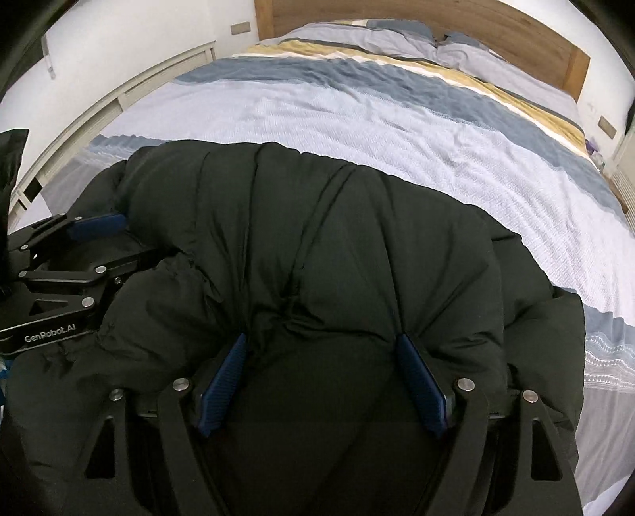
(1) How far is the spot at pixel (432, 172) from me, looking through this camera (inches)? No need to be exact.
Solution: Seen from the camera, the spot at pixel (432, 172) lies at a depth of 10 in.
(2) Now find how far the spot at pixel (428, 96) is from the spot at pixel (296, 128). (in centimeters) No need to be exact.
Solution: The direct distance between the spot at pixel (296, 128) and the spot at pixel (428, 96) works out to 33 cm.
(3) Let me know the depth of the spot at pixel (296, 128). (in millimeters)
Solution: The distance from the camera to the spot at pixel (296, 128) is 311 mm.
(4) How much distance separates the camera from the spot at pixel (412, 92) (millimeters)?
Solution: The distance between the lens and the spot at pixel (412, 92) is 405 mm.
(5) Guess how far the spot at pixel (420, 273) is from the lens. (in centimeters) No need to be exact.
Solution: From the viewpoint of this photo, the spot at pixel (420, 273) is 10 cm away.
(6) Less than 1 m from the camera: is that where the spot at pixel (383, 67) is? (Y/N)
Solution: Y
